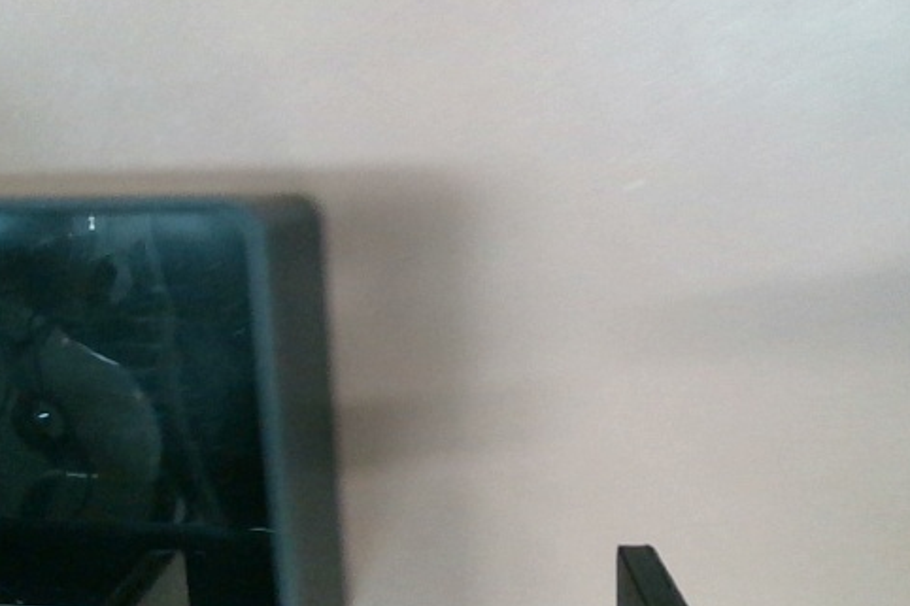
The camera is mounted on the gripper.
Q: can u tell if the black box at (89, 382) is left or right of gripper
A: My answer: left.
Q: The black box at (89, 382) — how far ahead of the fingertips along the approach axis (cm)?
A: Estimated 17.7 centimetres.
